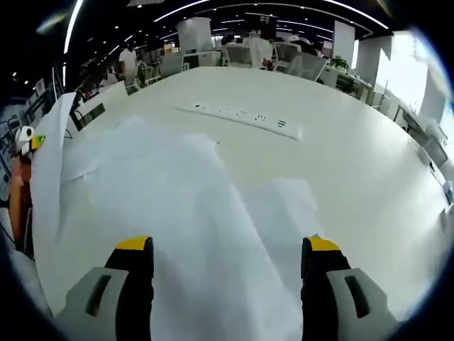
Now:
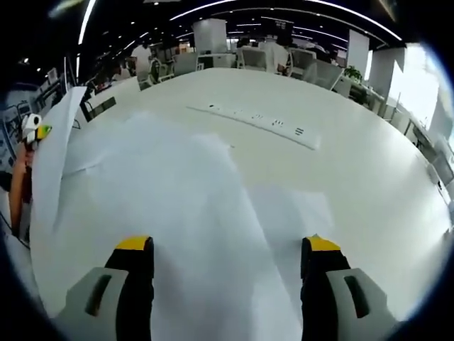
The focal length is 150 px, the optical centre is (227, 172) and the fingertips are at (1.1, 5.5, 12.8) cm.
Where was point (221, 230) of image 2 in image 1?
[215, 228]
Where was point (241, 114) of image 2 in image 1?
[226, 111]
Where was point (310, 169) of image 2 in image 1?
[294, 159]
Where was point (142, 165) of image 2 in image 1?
[137, 168]
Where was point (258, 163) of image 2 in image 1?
[244, 158]
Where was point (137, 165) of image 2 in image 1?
[132, 168]
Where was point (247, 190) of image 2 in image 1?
[236, 187]
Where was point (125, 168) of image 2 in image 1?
[121, 173]
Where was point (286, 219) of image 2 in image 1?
[276, 214]
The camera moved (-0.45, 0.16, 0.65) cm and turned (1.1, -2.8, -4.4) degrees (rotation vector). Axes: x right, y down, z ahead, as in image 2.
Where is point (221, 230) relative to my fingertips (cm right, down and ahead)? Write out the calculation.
Same point in image 1: (215, 228)
Lens distortion: small
Without the rotation = (215, 228) rotated by (-1.1, 2.8, 4.4) degrees = (218, 230)
Shift in x = 218 - 221 = -3 px, too small to triangulate
Depth ≈ 13.2 cm
Right of the camera ≈ -0.5 cm
Down from the camera ≈ 5.4 cm
Offset = (right, down, depth) - fingertips = (-0.5, 5.4, 13.2) - (1.1, 5.5, 12.8) = (-1.6, -0.1, 0.4) cm
If I closed now, would that point be between the fingertips? yes
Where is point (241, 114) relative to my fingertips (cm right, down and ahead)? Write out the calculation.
Same point in image 1: (226, 111)
Lens distortion: small
Without the rotation = (226, 111) rotated by (-1.1, 2.8, 4.4) degrees = (238, 115)
Shift in x = 238 - 241 = -3 px, too small to triangulate
Depth ≈ 29.1 cm
Right of the camera ≈ 2.9 cm
Down from the camera ≈ -12.0 cm
Offset = (right, down, depth) - fingertips = (2.9, -12.0, 29.1) - (1.1, 5.5, 12.8) = (1.8, -17.5, 16.3) cm
If I closed now, would that point be between the fingertips? no
